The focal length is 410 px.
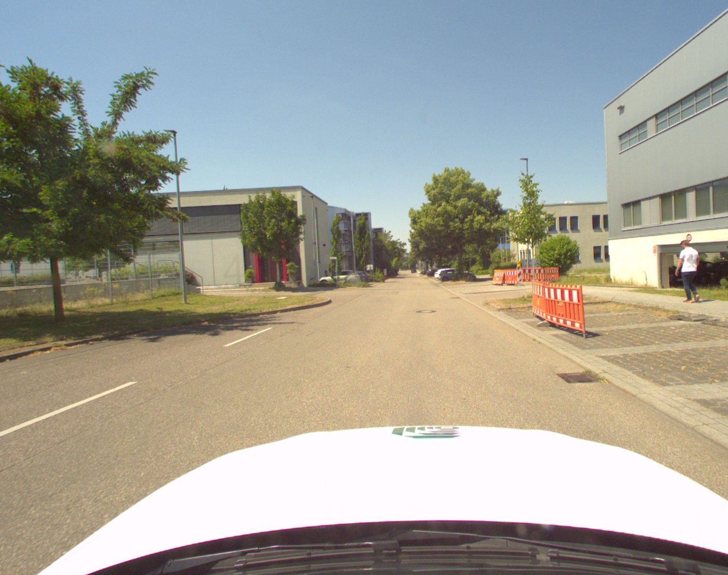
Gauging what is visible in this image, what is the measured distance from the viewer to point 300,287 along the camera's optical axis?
4022 centimetres

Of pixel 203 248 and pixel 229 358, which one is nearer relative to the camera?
pixel 229 358

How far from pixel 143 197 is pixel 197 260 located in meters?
31.8

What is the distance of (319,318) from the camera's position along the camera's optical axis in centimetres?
1560

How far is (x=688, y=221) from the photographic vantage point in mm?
19837

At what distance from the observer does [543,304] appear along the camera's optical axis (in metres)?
10.7

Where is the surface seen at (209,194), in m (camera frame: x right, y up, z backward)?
(-14.31, 8.88, -41.53)

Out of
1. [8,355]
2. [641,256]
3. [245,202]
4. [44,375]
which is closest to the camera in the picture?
[44,375]

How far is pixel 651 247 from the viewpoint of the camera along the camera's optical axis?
23.3 m

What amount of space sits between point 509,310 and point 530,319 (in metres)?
2.46

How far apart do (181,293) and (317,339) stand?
14671 mm

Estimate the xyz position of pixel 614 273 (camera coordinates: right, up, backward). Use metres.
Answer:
(18.65, 0.97, -28.24)

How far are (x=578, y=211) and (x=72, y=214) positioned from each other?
44.4 meters

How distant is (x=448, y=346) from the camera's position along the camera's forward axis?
336 inches

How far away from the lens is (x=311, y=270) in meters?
42.8

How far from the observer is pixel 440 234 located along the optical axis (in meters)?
39.7

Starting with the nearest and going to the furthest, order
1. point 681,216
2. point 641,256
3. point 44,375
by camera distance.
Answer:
point 44,375 < point 681,216 < point 641,256

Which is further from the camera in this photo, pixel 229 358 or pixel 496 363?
pixel 229 358

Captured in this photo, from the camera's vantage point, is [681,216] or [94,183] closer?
[94,183]

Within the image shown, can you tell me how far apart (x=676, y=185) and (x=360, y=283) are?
1021 inches

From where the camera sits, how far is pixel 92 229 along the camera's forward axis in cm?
1128

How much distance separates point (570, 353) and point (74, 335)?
470 inches

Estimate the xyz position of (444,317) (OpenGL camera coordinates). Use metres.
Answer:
(2.80, -1.01, -13.72)
